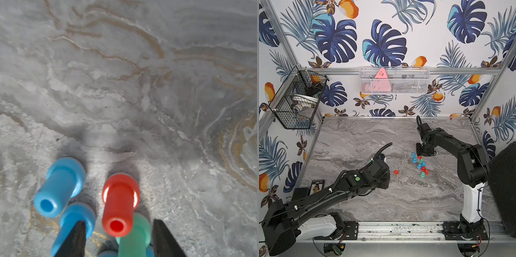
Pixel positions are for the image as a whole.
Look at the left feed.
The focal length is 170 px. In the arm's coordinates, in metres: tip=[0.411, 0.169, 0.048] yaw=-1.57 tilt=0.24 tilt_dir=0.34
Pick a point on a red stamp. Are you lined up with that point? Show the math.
Red stamp: at (118, 205)
Spot straight below the gripper: (122, 228)
Gap right in the image ≈ -0.003 m
Gap up in the image ≈ 0.010 m
Image right, in the arm's axes = (cos(yaw), sin(yaw)) = (cos(-1.57), sin(-1.57)) = (0.001, -1.000)
Image up, in the arm's axes = (-sin(yaw), cos(yaw)) = (1.000, 0.001)
Move = gap right · image right + gap up · image up = -0.003 · (0.001, -1.000) + 0.010 · (1.000, 0.001) = (0.010, 0.003) m
Goal = tip + move = (0.411, 0.169) + (0.010, 0.003) = (0.421, 0.172) m
Length of the move = √(0.010² + 0.003²) = 0.010 m
Lined up (within 0.02 m)? 0.010 < 0.02, so yes
